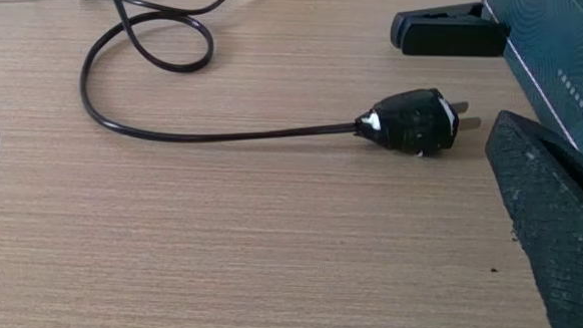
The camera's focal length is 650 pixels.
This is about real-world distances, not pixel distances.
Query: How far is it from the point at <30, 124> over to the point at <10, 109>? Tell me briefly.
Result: Roughly 1.9 centimeters in a straight line.
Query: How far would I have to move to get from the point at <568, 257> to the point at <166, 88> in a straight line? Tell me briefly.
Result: Estimated: 26.8 centimeters.
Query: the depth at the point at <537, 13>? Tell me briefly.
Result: That's 36.0 centimeters.
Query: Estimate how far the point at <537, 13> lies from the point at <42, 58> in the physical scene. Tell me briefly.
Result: It's about 27.1 centimeters.
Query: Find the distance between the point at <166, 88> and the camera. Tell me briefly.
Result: Somewhere near 34.2 centimeters.
